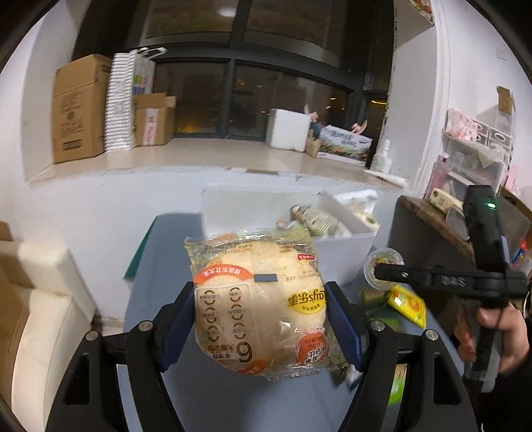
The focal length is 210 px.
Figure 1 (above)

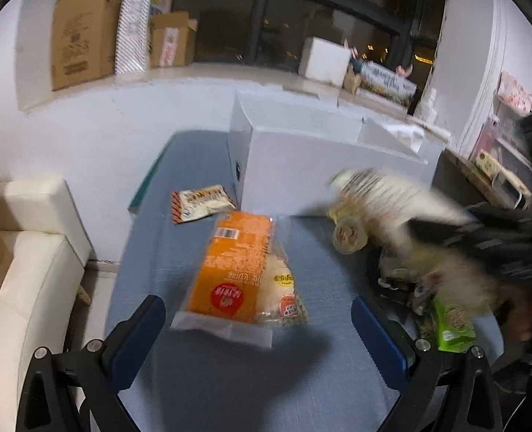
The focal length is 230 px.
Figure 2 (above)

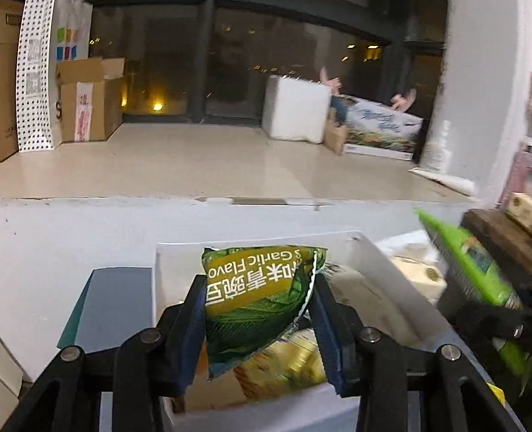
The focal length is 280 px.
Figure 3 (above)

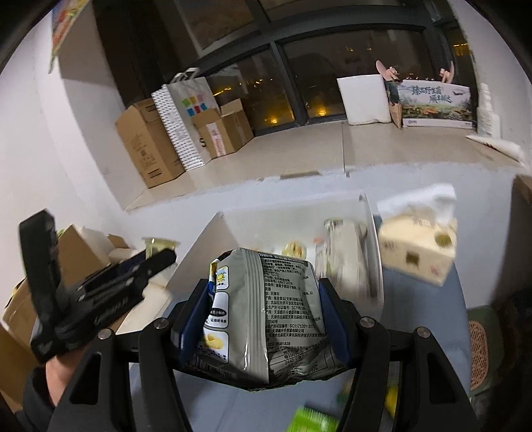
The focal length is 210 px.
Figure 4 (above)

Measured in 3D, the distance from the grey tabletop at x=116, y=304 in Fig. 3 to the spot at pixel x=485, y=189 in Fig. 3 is 0.884 metres.
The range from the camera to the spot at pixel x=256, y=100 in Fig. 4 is 0.820 metres.
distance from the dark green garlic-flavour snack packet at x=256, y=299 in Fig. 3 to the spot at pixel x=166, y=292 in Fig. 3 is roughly 0.273 metres
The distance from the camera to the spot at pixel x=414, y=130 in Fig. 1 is 0.602 metres.
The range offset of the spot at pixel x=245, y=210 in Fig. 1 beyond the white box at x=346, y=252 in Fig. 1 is 0.136 metres.
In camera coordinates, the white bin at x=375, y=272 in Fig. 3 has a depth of 0.362 metres.
